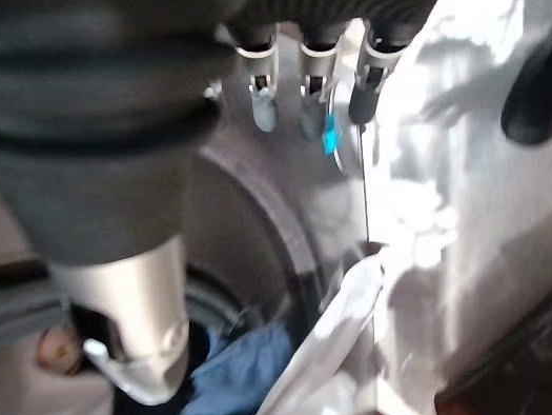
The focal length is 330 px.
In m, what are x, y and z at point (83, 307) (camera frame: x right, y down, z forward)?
(-0.043, 0.022, 0.074)

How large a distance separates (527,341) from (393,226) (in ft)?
0.761

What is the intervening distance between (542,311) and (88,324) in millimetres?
575

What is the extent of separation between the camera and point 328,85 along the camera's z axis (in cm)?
16.2

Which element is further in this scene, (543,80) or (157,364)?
(543,80)

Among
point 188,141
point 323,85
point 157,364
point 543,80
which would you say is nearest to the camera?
point 188,141

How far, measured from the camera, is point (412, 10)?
86mm

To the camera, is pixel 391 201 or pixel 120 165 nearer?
pixel 120 165

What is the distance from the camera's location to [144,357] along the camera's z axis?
0.086 m

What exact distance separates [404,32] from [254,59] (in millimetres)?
64

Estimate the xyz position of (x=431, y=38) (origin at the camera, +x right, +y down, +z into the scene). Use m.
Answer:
(0.214, -0.232, 0.462)

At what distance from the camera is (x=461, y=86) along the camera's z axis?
0.460 meters

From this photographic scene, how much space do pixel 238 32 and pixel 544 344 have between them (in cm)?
54.6

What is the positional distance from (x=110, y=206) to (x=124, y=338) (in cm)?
3.8

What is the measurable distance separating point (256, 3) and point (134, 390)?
10.4 centimetres

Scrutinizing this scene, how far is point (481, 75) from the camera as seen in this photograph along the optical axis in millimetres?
447

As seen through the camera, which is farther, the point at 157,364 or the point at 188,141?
the point at 157,364

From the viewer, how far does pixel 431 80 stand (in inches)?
18.71

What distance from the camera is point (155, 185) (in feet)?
0.204

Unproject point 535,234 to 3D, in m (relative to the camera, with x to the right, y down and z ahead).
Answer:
(0.353, 0.037, 0.458)

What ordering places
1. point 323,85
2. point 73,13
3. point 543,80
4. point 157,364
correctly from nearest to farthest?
1. point 73,13
2. point 157,364
3. point 323,85
4. point 543,80

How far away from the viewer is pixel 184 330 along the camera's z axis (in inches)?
3.61

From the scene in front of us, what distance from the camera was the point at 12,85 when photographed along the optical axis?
0.044m
